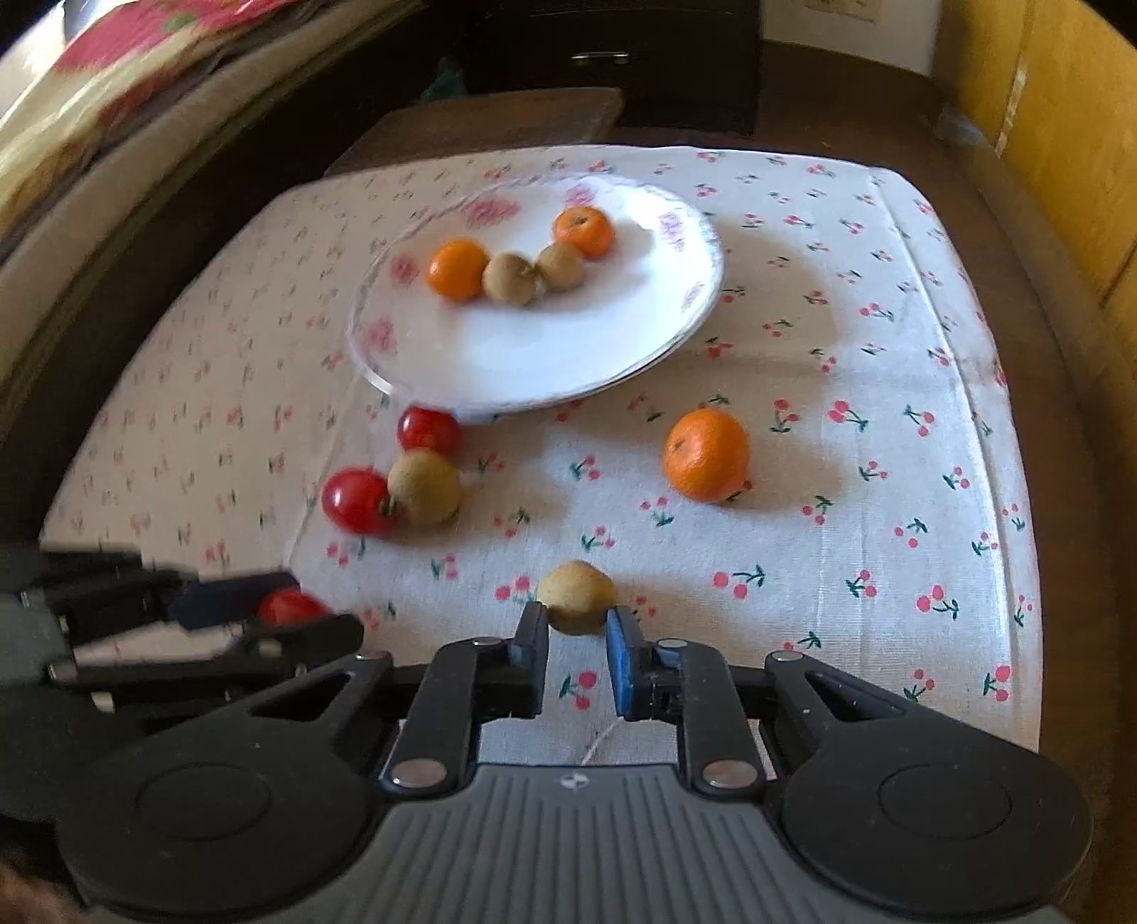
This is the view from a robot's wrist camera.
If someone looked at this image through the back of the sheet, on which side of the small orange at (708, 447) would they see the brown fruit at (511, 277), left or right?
right

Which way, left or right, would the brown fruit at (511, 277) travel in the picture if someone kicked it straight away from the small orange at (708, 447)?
left

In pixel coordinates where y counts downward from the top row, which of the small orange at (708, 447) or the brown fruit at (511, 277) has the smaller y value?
the brown fruit

